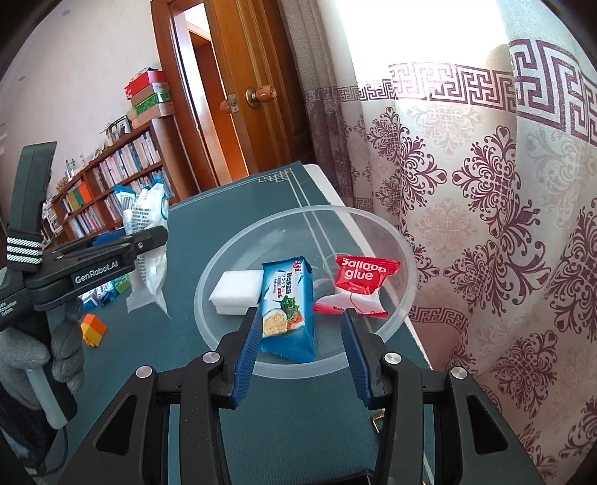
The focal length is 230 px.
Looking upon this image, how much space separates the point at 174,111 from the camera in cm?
112.3

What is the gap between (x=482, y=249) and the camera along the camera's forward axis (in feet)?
0.861

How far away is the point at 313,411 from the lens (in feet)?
0.462

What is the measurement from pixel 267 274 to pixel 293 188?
0.886ft

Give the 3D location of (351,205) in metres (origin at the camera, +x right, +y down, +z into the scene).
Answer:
(0.213, -0.150, 0.907)

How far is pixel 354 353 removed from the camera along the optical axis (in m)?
0.084

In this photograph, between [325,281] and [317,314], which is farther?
[325,281]

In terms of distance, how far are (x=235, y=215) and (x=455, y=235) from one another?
1.243 feet

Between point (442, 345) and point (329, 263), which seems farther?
point (442, 345)

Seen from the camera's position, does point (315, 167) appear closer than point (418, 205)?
No

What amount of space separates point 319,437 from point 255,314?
11.2 cm

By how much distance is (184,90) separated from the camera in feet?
3.483

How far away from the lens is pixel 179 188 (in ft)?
4.096

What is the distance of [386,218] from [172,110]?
1.359m

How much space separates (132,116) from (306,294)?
161.2 cm

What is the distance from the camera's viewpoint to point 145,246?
0.544 ft

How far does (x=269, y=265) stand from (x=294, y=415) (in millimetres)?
151

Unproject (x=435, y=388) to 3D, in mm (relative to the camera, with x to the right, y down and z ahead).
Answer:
(48, 50, 59)

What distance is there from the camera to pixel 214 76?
128.5 centimetres

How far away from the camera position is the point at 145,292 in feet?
0.567

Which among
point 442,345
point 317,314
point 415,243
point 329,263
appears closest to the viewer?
point 317,314

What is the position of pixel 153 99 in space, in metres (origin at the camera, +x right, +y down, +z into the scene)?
(-0.830, -0.832, 0.951)

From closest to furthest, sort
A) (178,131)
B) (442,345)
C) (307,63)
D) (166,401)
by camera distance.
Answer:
(166,401)
(442,345)
(307,63)
(178,131)
